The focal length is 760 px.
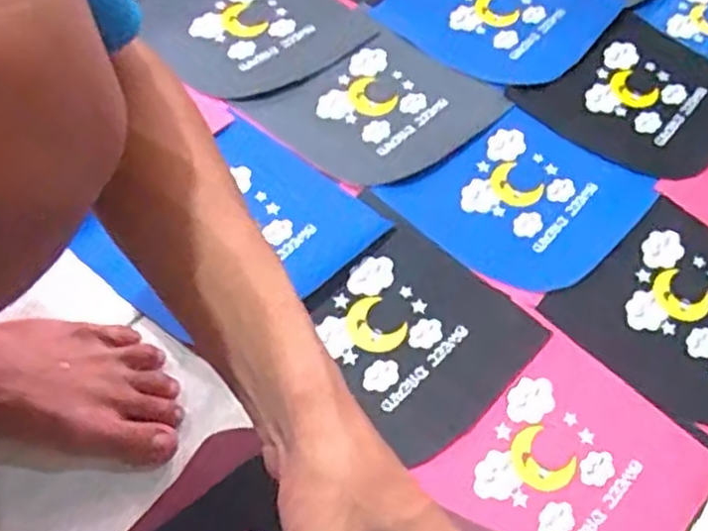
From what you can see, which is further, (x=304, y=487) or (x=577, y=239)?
(x=577, y=239)

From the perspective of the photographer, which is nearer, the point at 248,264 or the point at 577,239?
the point at 248,264

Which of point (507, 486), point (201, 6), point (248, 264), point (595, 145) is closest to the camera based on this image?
point (248, 264)

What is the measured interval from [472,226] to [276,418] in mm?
413

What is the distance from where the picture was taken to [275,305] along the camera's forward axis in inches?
13.76

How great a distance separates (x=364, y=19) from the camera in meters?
0.870

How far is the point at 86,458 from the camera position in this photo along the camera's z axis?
57.4 cm

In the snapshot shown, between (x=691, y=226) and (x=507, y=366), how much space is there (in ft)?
0.806

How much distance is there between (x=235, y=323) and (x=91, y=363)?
0.908 feet

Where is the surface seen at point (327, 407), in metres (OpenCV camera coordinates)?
(-0.011, 0.061, 0.326)

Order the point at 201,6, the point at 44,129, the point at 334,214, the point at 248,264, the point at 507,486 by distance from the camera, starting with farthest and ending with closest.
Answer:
the point at 201,6, the point at 334,214, the point at 507,486, the point at 248,264, the point at 44,129

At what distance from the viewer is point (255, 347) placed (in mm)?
346

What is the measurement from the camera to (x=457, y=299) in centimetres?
65.8

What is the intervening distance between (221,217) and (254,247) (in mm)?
23

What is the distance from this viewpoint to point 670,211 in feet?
2.361

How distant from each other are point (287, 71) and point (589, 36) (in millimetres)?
354

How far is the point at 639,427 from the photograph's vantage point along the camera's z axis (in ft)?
1.985

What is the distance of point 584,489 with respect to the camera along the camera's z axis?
0.576 meters

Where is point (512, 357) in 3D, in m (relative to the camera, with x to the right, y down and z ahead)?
(0.132, 0.076, 0.626)

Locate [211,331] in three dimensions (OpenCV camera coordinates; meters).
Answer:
(-0.068, 0.032, 0.364)

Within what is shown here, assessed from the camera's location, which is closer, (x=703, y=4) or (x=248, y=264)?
(x=248, y=264)

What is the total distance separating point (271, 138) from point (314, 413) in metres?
0.463

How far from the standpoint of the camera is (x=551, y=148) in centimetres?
76.5
